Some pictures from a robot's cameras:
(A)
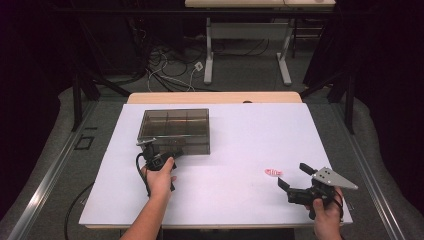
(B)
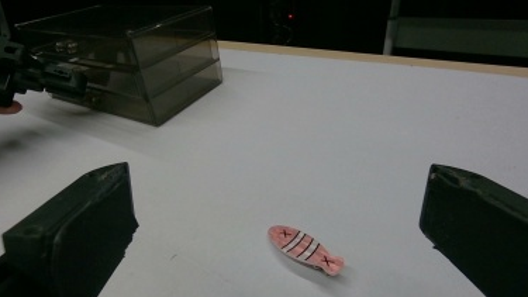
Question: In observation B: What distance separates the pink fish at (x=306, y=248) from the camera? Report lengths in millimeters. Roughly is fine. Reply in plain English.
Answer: The pink fish at (x=306, y=248) sits 191 mm from the camera.

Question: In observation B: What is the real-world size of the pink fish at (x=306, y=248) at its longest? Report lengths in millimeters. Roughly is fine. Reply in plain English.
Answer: Judging from the image, the pink fish at (x=306, y=248) is about 53 mm long.

